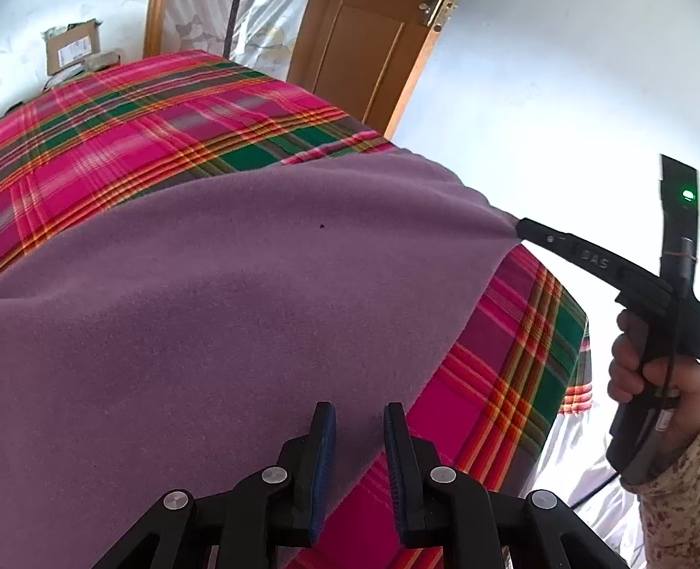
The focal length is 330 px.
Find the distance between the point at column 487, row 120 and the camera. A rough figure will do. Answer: Approx. 103cm
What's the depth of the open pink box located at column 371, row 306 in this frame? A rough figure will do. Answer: Can't see any open pink box
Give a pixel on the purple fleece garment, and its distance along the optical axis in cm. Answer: column 194, row 301, 13cm
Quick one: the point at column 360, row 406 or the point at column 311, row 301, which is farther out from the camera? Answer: The point at column 311, row 301
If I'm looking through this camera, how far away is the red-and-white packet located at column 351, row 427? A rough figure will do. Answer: No red-and-white packet visible
